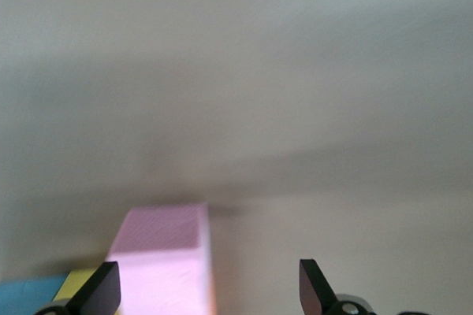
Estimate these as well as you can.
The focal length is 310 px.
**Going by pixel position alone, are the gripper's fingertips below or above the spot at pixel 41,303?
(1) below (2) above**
2

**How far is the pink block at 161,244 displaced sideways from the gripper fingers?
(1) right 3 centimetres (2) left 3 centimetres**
2

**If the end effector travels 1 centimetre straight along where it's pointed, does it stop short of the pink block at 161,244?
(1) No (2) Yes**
2

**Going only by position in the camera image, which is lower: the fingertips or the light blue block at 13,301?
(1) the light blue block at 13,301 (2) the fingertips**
1

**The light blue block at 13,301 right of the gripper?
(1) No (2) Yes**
1

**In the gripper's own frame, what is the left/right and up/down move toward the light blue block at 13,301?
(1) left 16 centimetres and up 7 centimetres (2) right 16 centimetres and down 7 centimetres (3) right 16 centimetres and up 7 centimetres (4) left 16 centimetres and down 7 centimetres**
4

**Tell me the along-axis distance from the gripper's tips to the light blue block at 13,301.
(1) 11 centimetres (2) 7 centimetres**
2

